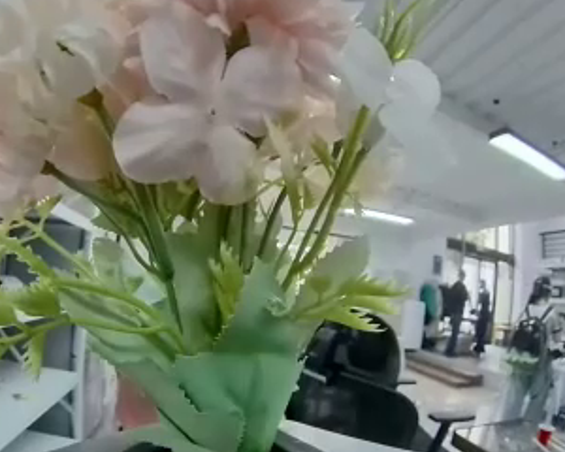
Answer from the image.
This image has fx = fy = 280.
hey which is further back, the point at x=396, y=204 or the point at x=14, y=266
point at x=396, y=204
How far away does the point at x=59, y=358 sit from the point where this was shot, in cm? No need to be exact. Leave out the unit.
112
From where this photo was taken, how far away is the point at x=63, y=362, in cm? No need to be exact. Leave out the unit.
113
